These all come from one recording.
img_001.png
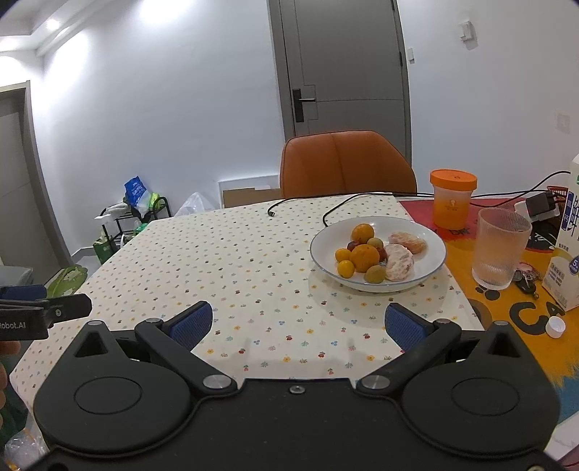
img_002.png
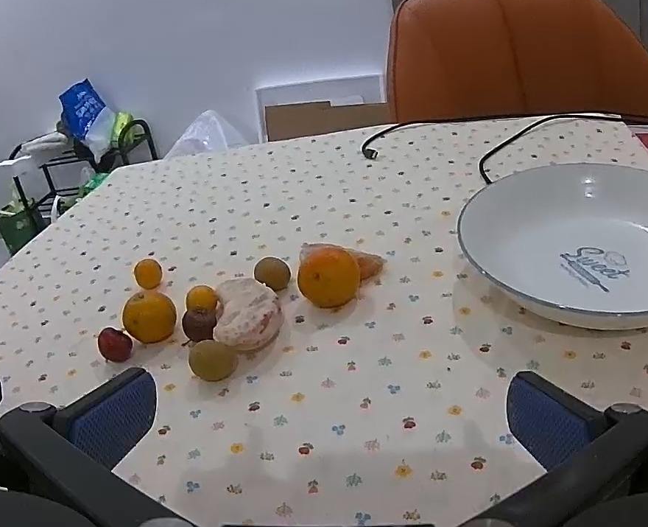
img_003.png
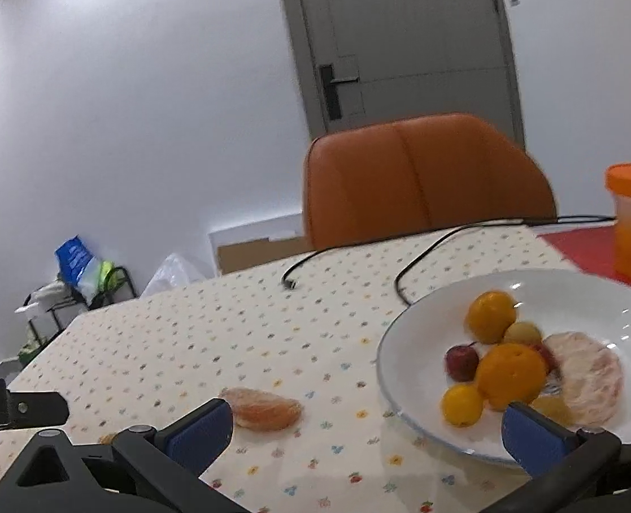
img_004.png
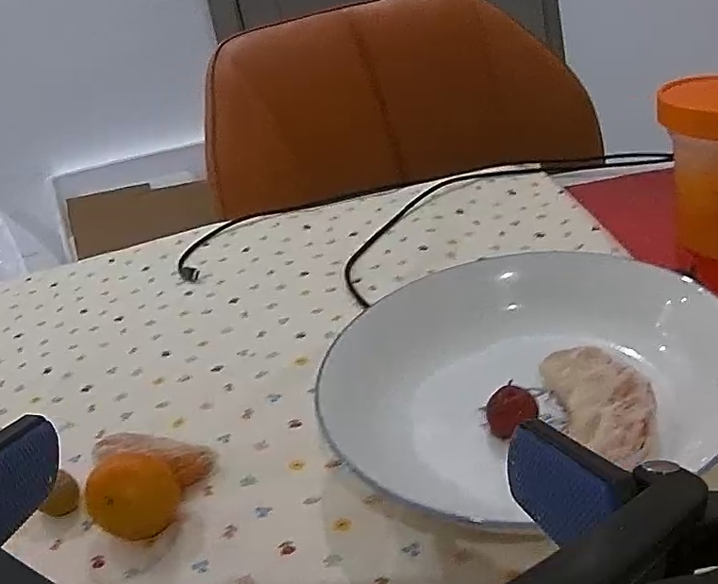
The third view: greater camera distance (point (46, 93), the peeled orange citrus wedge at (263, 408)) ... point (46, 93)
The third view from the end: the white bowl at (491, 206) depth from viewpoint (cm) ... 41.0
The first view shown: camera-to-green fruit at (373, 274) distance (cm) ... 35.4
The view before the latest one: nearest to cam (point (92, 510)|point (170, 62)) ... point (92, 510)
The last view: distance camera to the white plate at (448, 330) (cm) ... 38.5
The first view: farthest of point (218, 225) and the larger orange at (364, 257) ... point (218, 225)
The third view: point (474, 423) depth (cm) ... 21.3
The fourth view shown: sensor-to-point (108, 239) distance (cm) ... 177.1
